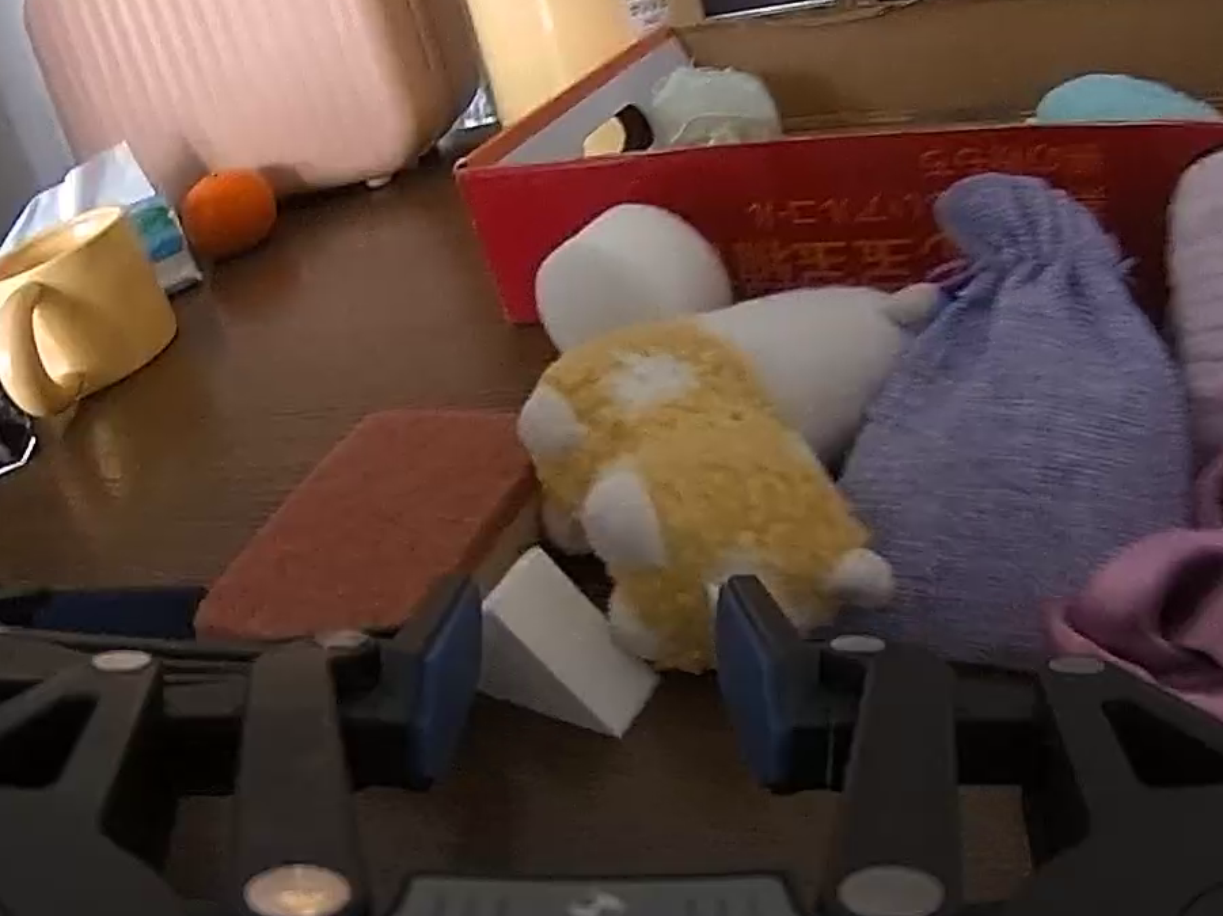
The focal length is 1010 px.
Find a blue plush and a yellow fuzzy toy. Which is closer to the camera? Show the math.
Blue plush: at (1098, 87), depth ≈ 39.5 cm
Yellow fuzzy toy: at (653, 430), depth ≈ 22.6 cm
Depths: 22.6 < 39.5
Closer to the camera: yellow fuzzy toy
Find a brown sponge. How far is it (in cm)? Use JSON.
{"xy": [420, 497], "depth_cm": 26.5}
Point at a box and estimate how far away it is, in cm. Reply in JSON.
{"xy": [895, 99], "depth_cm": 51.8}
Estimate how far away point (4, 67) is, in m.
3.262
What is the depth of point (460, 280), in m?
0.484
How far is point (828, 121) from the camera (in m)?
0.539
